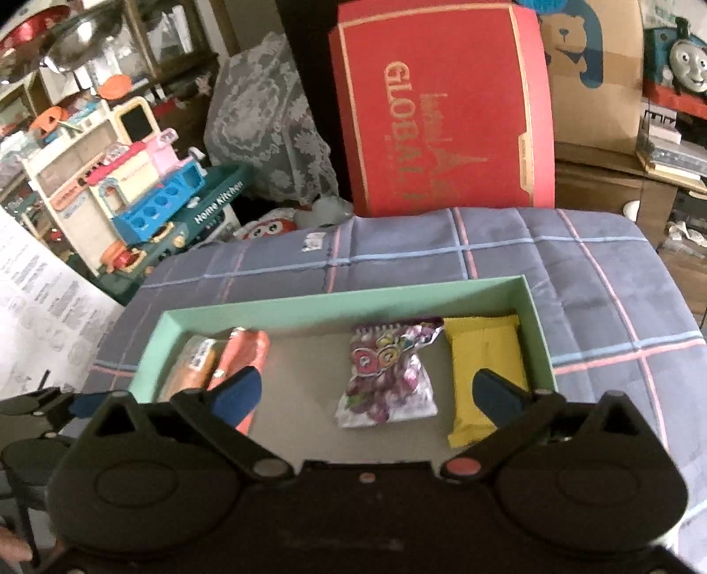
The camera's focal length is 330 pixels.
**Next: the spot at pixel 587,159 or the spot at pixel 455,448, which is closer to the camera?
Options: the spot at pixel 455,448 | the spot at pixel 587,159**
the spot at pixel 455,448

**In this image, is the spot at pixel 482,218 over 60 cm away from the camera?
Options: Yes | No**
No

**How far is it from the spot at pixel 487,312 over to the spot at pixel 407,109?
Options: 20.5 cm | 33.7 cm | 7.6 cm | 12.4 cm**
33.7 cm

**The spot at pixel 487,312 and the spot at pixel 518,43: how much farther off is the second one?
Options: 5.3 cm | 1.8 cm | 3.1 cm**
5.3 cm

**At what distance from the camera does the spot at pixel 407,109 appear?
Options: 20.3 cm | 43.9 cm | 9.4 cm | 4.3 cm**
43.9 cm

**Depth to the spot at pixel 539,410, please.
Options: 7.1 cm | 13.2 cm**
7.1 cm

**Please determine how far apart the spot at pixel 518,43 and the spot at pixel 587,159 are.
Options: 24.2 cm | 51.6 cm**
24.2 cm

